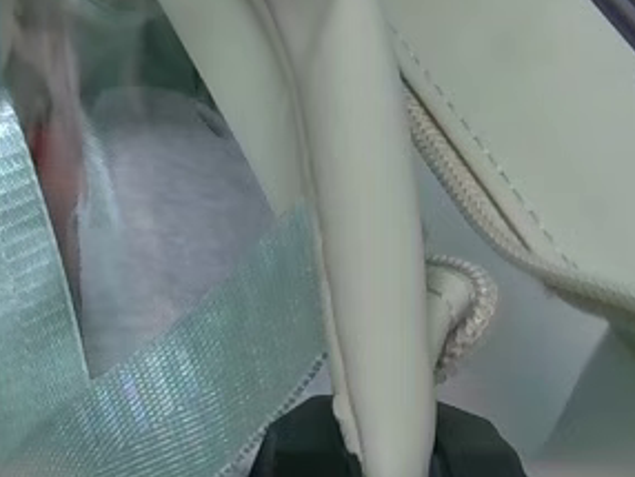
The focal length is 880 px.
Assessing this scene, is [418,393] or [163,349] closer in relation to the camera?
[418,393]

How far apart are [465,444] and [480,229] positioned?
0.091 ft

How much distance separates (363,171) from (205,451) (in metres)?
0.048

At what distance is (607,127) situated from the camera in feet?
0.369

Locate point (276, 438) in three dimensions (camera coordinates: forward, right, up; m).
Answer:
(0.078, -0.004, -0.018)

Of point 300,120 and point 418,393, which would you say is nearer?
point 418,393

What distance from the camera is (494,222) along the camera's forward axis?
0.316 feet

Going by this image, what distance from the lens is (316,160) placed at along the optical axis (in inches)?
3.64

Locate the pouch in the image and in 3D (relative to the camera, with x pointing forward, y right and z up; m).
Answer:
(565, 249), at (0.094, 0.026, -0.001)

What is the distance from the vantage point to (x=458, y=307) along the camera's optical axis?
0.294ft

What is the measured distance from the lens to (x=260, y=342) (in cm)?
10.7

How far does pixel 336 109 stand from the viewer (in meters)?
0.094

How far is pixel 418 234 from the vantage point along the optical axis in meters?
0.088

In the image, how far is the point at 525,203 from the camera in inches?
3.94

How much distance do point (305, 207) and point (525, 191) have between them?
0.025 meters

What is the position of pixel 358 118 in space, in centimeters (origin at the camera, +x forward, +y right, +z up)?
(9.3, 0.4, 1.2)

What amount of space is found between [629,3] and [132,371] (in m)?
0.423
